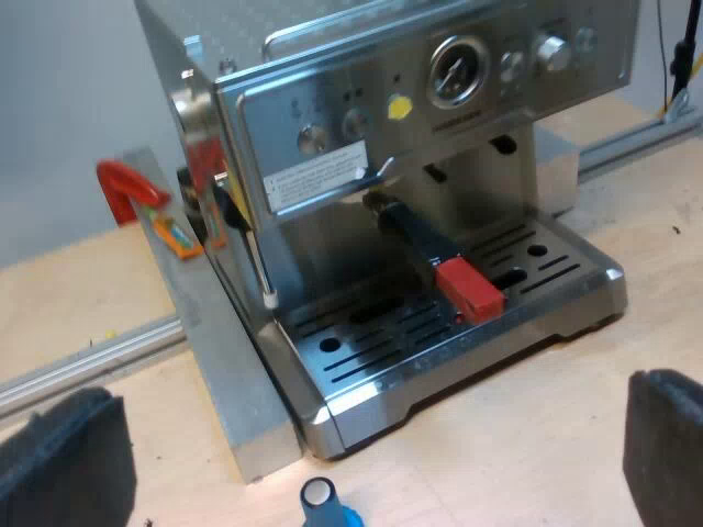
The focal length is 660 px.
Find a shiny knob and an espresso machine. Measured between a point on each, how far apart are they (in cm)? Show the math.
Shiny knob: at (555, 49), depth: about 44.4 cm
Espresso machine: at (391, 255), depth: about 64.2 cm
Difference in the image plane: about 16.2 cm
Depth difference = 64.2 - 44.4 = 19.8 cm
Distance = sqrt(difference in the image plane^2 + depth difference^2) = sqrt(16.2^2 + 19.8^2) = 25.6 cm
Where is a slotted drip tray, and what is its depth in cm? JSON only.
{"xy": [355, 335], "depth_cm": 58.7}
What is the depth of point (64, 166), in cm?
104.6
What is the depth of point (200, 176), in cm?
56.1
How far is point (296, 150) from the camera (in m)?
0.403
